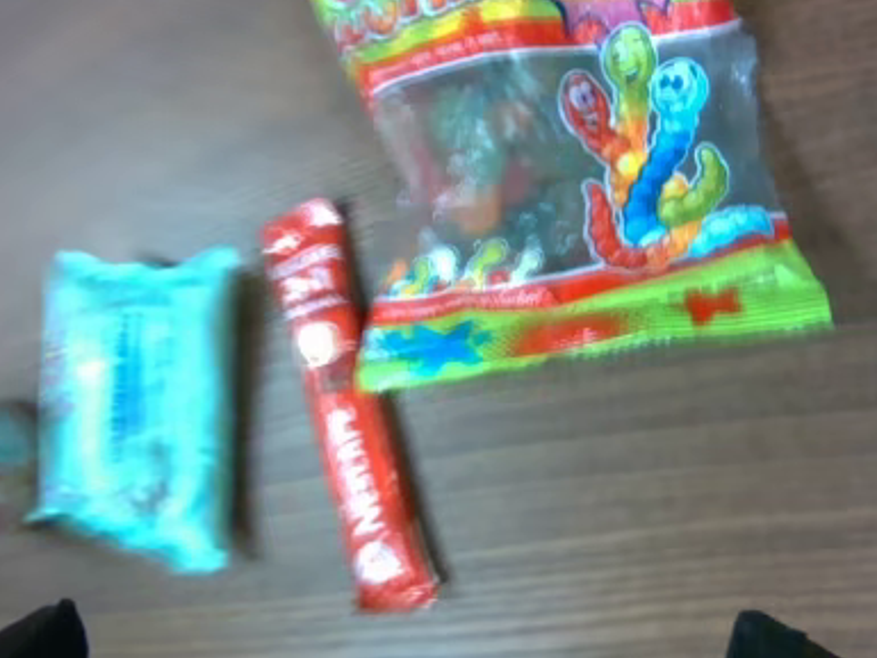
Would the red stick sachet near x=306, y=240 be on the left or right hand side of a person facing the camera head-on?
A) left B) right
B) right
Which side of the photo is the candy bag near x=140, y=317 not on, left or right?
A) right B) left
A) right
Would a gripper starting at the right edge of the image have more or less risk of hitting the red stick sachet near x=306, y=240 than one at the left edge?
A) less B) more
A) less
